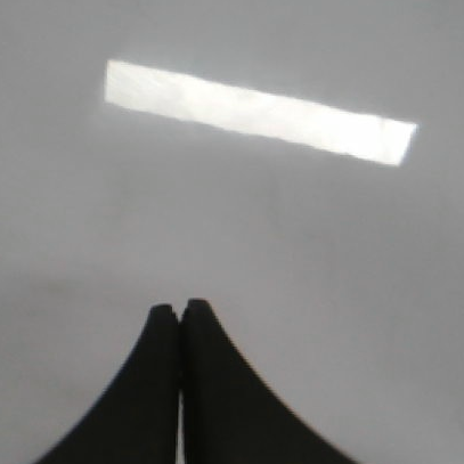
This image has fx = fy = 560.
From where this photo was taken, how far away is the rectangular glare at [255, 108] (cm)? It's roughly 21.7 cm from the lens.
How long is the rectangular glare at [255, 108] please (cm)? Roughly 12.0 cm at its longest.
